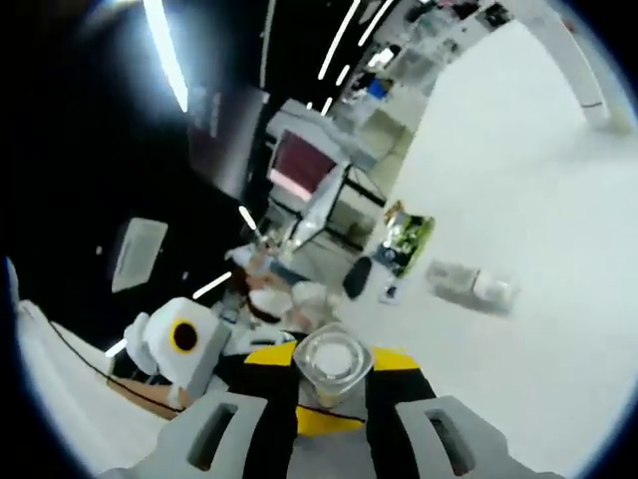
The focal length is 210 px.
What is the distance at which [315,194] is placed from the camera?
2.627ft

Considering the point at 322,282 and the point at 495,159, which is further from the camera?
the point at 322,282

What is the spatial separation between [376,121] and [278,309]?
3.11 meters

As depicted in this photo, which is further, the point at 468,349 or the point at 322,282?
the point at 322,282

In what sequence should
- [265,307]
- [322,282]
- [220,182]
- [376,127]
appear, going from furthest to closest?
[376,127] > [322,282] > [265,307] > [220,182]

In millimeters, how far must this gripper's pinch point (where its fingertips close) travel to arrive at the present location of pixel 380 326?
217

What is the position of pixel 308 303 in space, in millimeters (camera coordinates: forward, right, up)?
(1437, -165, -375)

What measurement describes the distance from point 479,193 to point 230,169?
2.795 feet

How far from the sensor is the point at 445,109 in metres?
0.46

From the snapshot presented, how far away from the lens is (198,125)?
1.882 ft

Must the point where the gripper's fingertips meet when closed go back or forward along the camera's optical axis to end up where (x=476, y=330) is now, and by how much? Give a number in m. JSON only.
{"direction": "forward", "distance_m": 0.040}

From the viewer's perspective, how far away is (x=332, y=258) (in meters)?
1.89

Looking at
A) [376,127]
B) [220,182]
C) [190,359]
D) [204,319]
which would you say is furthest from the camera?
[376,127]

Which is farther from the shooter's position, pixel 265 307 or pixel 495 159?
pixel 265 307

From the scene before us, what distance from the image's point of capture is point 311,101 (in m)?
3.90

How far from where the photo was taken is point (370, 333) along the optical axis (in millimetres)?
333

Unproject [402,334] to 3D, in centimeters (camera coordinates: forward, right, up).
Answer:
(26.7, 9.7, -11.8)

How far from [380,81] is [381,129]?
38.59 inches

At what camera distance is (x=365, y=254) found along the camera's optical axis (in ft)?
1.68

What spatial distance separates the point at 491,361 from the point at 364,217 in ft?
6.44

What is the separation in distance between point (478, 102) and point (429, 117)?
265 millimetres

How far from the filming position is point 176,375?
10.3cm

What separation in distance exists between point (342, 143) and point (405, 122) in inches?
59.71

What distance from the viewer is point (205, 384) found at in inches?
4.86

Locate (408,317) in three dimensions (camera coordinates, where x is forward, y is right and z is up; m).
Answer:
(0.275, 0.107, -0.096)

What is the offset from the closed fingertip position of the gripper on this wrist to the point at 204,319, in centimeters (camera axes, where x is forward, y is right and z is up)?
(1.4, -11.4, -0.1)

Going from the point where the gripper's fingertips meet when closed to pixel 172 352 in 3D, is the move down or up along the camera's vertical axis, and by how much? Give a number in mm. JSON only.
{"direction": "down", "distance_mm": 18}
